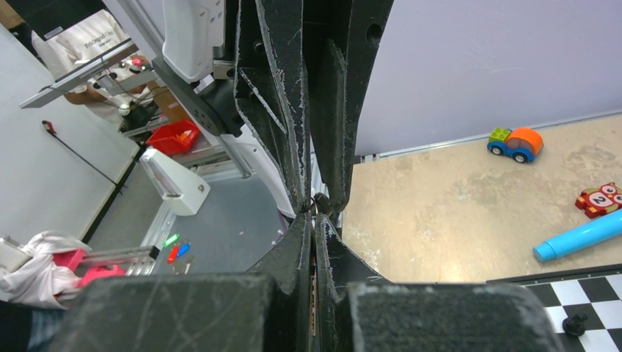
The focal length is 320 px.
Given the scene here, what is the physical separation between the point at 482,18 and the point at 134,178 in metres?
2.97

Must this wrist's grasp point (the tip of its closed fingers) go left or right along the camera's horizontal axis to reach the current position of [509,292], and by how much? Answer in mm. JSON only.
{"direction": "right", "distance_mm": 23}

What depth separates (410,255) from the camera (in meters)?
0.61

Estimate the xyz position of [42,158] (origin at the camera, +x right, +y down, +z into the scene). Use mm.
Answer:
(-1945, -158, 2226)

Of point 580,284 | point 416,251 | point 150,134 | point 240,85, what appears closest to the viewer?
point 240,85

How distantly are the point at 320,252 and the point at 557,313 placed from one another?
0.52 meters

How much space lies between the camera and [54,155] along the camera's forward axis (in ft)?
7.58

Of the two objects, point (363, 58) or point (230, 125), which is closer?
point (363, 58)

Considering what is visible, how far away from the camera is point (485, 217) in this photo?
0.61m

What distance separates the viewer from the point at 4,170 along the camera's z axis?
2.00 metres

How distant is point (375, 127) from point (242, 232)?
0.43 meters

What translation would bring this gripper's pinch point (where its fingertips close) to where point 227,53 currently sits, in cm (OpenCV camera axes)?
(-4.7, -9.5, 2.4)

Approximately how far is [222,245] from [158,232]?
246 mm

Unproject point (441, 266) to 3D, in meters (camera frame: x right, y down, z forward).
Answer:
(0.225, 0.156, 0.574)

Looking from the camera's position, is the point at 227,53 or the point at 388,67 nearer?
the point at 227,53

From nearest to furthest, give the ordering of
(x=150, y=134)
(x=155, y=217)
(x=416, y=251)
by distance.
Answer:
1. (x=416, y=251)
2. (x=155, y=217)
3. (x=150, y=134)

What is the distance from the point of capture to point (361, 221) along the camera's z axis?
2.301ft

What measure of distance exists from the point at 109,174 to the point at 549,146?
308.7 cm

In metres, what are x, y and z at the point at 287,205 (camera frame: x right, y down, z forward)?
(-0.054, 0.045, 0.572)

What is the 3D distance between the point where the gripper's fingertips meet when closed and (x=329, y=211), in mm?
14

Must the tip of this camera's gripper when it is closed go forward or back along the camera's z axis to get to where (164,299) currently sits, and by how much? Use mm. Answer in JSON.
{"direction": "back", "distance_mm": 115}

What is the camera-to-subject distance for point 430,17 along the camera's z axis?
0.62 metres

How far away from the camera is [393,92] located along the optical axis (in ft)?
2.45

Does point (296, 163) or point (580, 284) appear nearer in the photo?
point (296, 163)

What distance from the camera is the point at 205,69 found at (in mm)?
404

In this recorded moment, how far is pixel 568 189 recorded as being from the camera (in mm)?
586

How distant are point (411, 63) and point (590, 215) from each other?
437 millimetres
